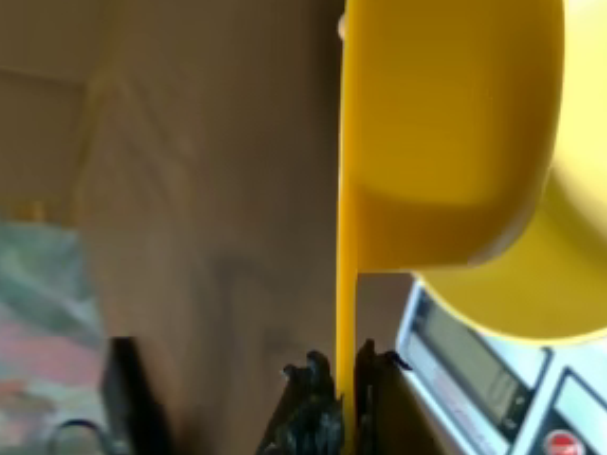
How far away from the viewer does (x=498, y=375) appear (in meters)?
0.240

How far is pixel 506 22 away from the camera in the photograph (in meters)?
0.089

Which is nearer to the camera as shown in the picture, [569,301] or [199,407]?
[569,301]

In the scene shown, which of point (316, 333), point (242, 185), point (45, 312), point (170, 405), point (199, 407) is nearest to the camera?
point (316, 333)

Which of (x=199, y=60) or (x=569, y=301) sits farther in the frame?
(x=199, y=60)

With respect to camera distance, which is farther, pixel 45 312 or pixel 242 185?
pixel 45 312

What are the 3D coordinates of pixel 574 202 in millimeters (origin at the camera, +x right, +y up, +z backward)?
(78, 7, -194)

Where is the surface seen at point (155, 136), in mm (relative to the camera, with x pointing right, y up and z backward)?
(-144, 90, -671)

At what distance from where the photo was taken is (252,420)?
44.4 centimetres

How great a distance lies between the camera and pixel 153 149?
0.675 meters

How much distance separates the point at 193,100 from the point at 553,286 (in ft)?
1.517

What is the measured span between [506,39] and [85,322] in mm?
1078

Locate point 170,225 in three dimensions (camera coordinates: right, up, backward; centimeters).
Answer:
(-11.6, 0.3, -61.0)

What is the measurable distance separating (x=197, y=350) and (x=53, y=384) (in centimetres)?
68.7

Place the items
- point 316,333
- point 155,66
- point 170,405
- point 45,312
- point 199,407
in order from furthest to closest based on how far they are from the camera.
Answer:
point 45,312 → point 155,66 → point 170,405 → point 199,407 → point 316,333

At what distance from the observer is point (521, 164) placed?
0.092 metres

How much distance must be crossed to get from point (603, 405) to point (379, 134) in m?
0.150

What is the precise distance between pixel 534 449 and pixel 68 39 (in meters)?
0.806

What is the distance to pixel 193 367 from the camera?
0.538m

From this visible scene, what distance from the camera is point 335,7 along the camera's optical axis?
0.391 metres

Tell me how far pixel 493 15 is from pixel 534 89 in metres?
0.011

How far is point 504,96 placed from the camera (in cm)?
8.9

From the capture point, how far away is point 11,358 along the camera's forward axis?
107.4cm
